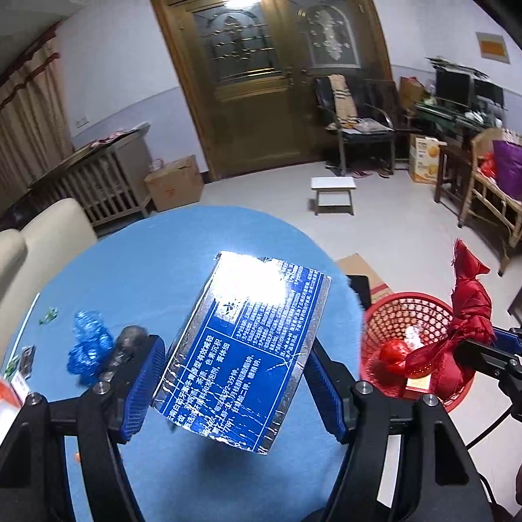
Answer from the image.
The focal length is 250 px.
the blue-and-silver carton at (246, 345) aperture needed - 5 centimeters
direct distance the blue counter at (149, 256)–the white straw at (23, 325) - 46 centimeters
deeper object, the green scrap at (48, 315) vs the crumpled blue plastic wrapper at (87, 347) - The green scrap
